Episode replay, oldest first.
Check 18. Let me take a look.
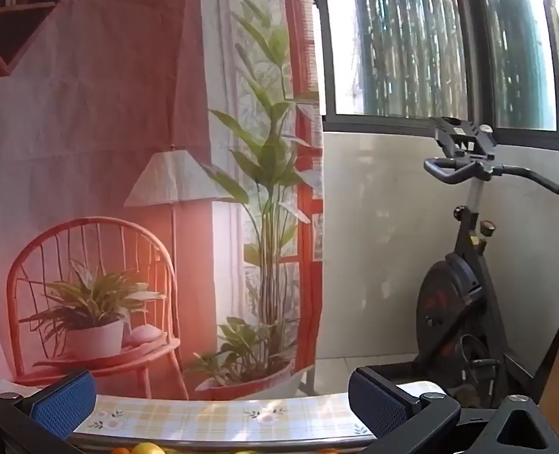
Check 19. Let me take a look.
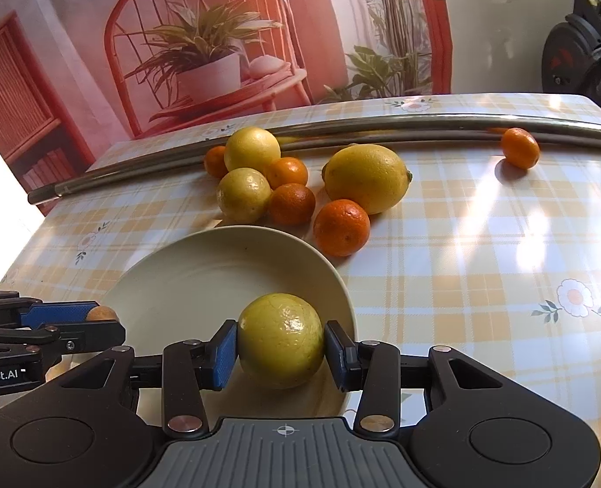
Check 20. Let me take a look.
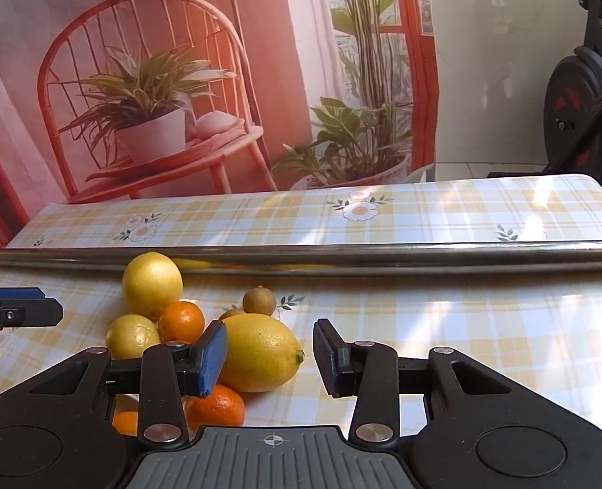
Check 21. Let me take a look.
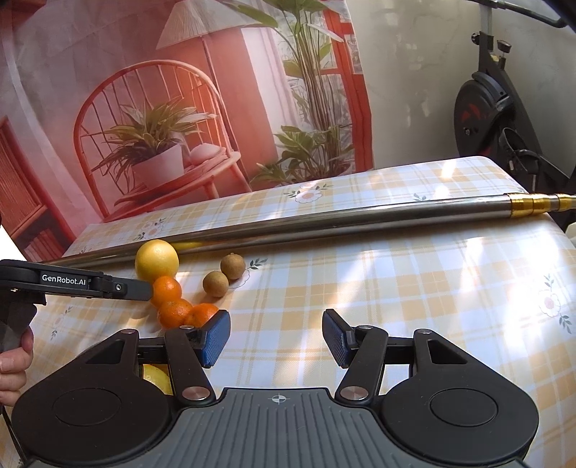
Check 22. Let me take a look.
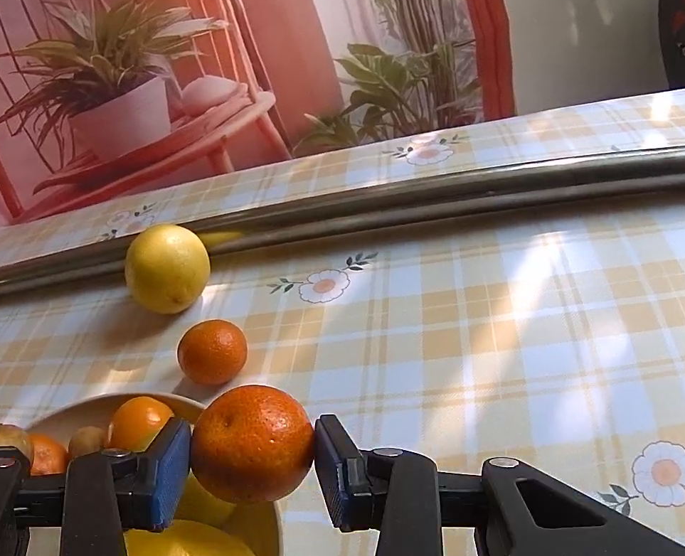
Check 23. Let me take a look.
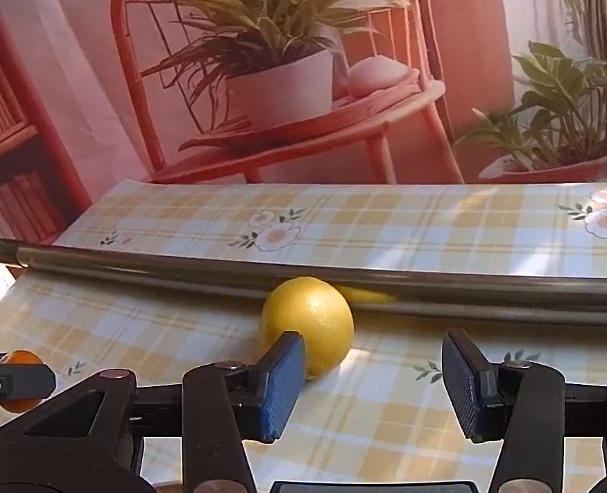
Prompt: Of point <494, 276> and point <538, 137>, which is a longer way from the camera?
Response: Point <538, 137>

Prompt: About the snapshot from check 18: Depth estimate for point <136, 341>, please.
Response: 87 cm

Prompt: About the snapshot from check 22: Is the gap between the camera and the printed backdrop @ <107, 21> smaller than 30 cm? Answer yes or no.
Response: No

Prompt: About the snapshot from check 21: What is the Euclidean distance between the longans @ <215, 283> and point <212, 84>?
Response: 57 cm

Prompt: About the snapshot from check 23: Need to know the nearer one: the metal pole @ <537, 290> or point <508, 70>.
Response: The metal pole @ <537, 290>

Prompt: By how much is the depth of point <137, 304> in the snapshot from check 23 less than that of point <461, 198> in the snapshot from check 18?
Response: 115 cm

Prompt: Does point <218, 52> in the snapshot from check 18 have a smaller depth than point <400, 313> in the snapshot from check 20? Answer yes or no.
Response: No

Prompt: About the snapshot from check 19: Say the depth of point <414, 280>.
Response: 20 cm

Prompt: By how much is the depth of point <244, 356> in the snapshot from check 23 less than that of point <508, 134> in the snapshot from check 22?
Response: 8 cm

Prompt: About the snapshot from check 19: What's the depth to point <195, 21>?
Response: 53 cm

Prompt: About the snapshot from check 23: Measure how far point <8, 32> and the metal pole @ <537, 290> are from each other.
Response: 67 cm

